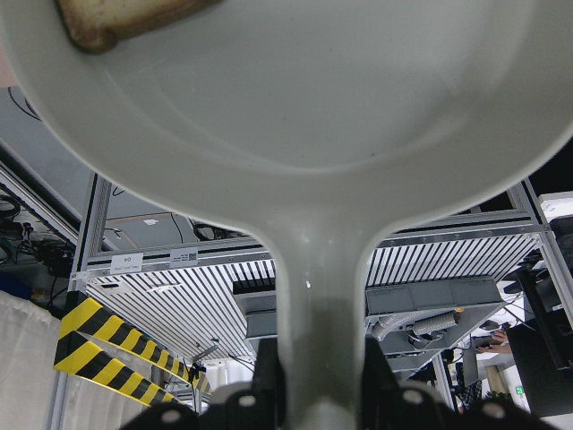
Along the camera's viewing axis, the spot at 62,339 is 98.9 cm out.
Of the spot at 407,55 and the spot at 463,253, the more remote from the camera is the spot at 463,253.
In camera coordinates, the spot at 358,210 has a depth of 15.7 cm.
The depth at the spot at 386,409 is 11.5 cm.
